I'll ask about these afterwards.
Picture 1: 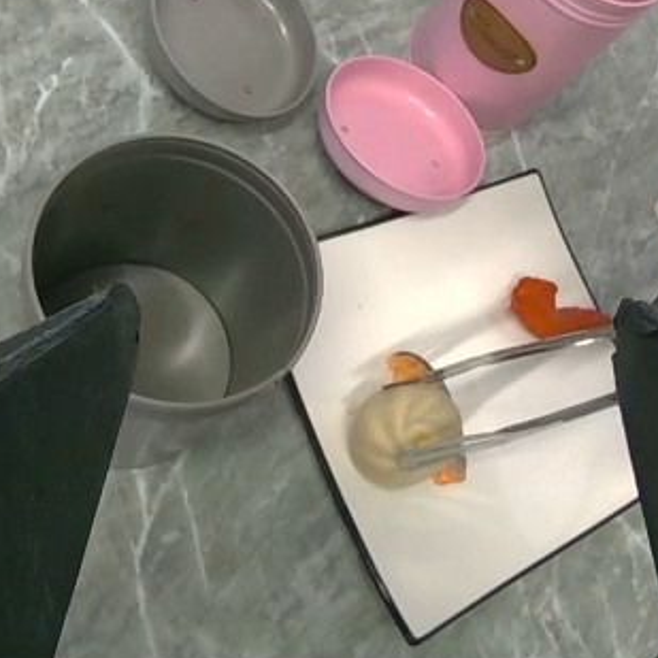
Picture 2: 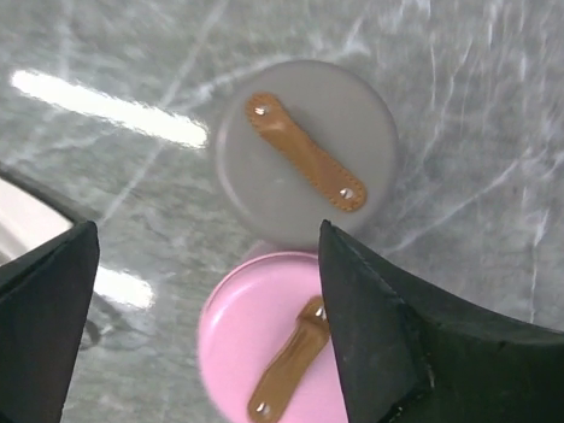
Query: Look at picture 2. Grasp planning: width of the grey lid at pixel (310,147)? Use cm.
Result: 10.0 centimetres, roughly.
